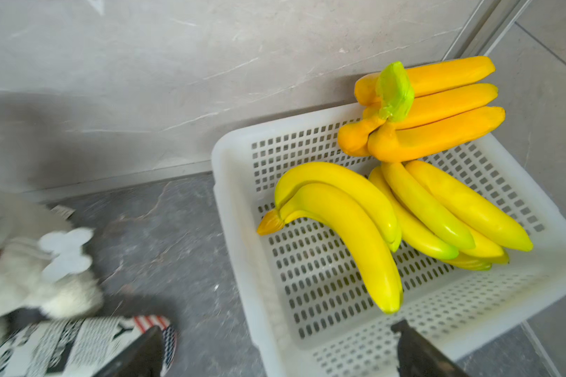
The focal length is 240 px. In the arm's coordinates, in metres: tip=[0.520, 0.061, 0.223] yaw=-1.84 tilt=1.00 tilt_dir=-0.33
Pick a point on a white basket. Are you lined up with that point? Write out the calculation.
White basket: at (232, 217)
Going straight down, the gripper lands at: (274, 344)
Gap right in the image ~ -0.042 m
Gap up in the image ~ 0.095 m
Image right, in the arm's axes = (cos(yaw), sin(yaw)) = (cos(-1.84), sin(-1.84)) = (-0.266, -0.964)
Image up, in the arm's axes = (-sin(yaw), cos(yaw)) = (0.964, -0.266)
Move = gap right * image right + gap up * image up = -0.042 * (-0.266, -0.964) + 0.095 * (0.964, -0.266) = (0.103, 0.015) m
Goal = tip + move = (0.520, 0.061) + (0.103, 0.015) = (0.623, 0.076) m
Distance to move = sqrt(0.103**2 + 0.015**2) = 0.104 m
Lined up (within 0.02 m)? 0.104 >= 0.02, so no
